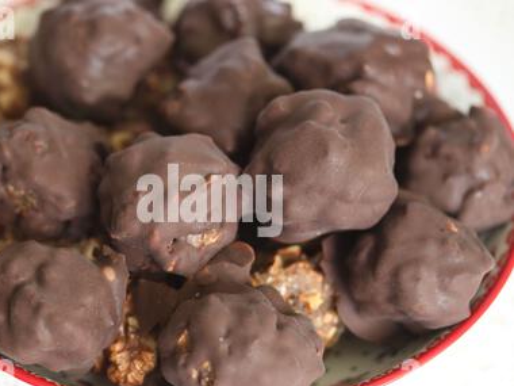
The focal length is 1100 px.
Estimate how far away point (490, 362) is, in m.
0.279
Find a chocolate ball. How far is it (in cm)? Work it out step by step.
Pixel: (406, 271)
Edges: (337, 291), (486, 249)
Apparent size = √((486 − 337)² + (291 − 249)²) = 155 px
Actual size ≈ 3.4 cm
Distance = focal length × actual size / apparent size = 1100 × 3.4 / 155 = 24.1 cm
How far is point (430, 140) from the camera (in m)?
0.260
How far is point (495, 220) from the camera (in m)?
0.263
